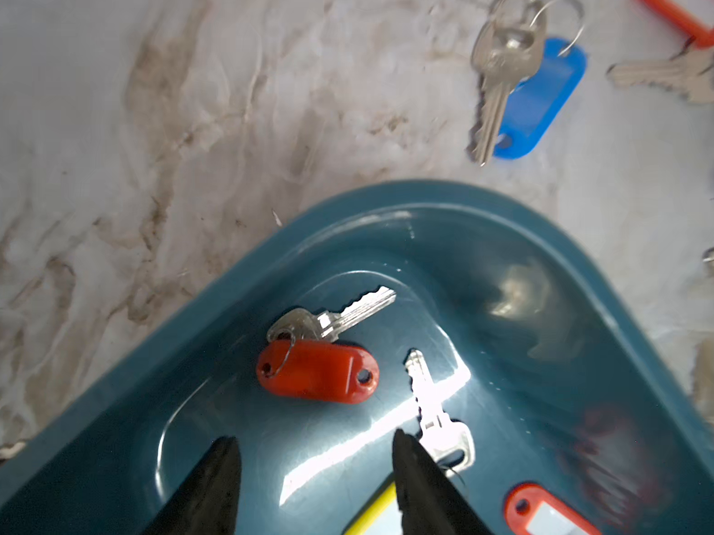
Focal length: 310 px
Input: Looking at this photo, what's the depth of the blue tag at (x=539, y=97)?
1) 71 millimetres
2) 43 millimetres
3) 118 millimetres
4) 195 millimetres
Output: 3
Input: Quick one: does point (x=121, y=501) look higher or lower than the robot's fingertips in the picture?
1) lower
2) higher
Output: 1
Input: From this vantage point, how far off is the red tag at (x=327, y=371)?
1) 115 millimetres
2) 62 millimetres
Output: 1
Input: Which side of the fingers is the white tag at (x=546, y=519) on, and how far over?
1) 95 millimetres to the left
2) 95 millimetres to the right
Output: 2
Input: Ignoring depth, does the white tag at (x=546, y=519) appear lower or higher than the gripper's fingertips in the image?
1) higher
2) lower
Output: 2
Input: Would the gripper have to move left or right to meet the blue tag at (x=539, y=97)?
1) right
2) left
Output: 1
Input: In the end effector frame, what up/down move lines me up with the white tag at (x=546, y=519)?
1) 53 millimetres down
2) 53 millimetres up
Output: 1
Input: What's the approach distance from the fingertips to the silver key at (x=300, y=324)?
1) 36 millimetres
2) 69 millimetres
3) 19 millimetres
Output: 1
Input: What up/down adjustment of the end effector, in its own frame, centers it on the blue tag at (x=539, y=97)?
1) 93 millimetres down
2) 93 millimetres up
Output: 2
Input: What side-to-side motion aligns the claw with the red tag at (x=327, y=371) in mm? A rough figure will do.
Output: 3 millimetres to the right
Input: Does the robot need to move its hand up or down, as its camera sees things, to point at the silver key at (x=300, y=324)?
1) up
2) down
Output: 1
